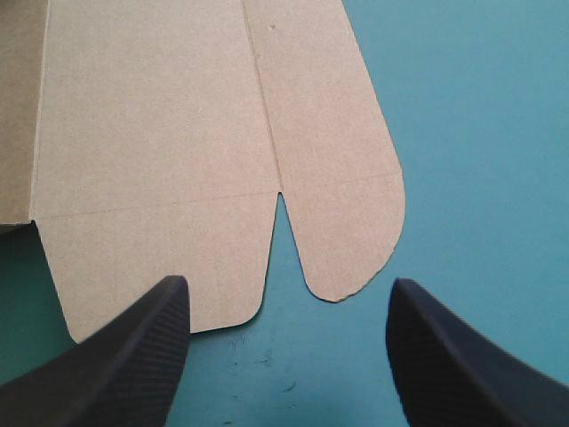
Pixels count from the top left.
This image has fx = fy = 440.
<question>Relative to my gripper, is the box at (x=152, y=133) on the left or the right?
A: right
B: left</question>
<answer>B</answer>
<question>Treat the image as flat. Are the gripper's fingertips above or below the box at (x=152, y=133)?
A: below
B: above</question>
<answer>A</answer>
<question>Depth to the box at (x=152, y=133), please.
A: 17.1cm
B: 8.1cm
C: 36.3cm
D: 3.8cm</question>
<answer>C</answer>
